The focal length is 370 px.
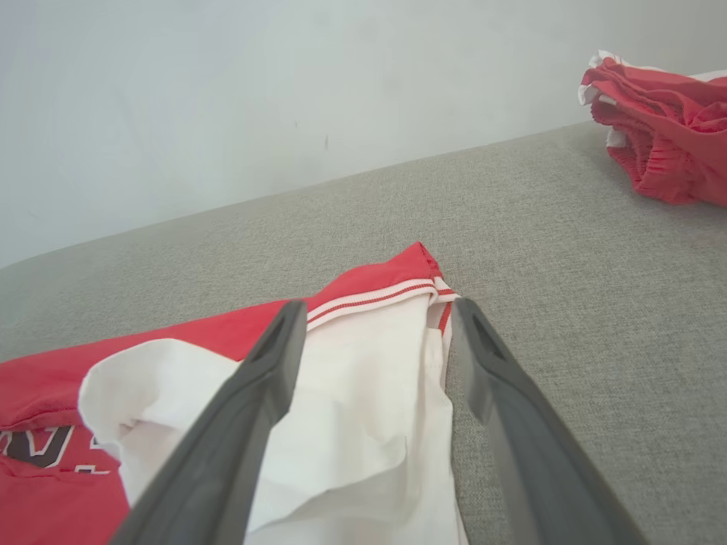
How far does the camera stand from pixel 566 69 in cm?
46.5

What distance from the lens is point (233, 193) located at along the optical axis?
630mm

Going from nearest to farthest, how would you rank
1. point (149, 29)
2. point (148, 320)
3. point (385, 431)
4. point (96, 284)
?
point (385, 431)
point (148, 320)
point (96, 284)
point (149, 29)

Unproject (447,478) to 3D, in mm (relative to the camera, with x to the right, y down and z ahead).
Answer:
(31, 76, 129)

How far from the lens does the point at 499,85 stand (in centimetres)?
48.9

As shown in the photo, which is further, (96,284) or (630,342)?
(96,284)

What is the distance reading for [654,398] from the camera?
0.128 meters

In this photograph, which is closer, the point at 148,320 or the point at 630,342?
the point at 630,342

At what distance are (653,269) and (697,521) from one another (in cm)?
11.8

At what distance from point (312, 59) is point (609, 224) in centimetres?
44.0

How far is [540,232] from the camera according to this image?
219 millimetres

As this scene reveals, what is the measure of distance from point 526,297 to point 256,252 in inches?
8.29

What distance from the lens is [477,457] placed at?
0.443ft

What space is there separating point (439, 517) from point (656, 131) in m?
0.216

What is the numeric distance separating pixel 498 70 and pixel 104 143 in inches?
23.29

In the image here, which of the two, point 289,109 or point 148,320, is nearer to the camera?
point 148,320

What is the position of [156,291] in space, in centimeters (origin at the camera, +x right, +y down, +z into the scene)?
(-16.1, 1.5, 30.1)

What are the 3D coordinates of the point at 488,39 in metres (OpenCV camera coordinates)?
(0.154, -0.286, 0.464)

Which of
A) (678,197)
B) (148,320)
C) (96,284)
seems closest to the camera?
(678,197)

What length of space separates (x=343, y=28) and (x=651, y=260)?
45.7 cm

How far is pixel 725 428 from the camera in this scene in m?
0.113

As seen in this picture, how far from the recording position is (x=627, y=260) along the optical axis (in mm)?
182

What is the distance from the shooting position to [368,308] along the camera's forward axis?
0.597ft
